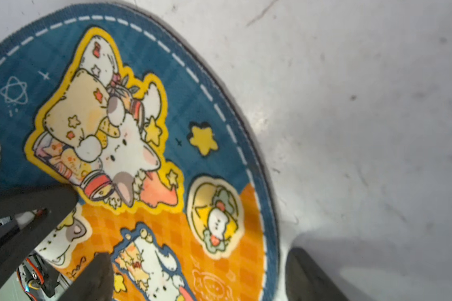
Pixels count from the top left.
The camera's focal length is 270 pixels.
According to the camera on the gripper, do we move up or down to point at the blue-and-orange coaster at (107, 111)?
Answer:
up
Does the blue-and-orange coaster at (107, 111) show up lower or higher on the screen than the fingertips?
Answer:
higher
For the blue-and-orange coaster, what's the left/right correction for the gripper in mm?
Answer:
43 left
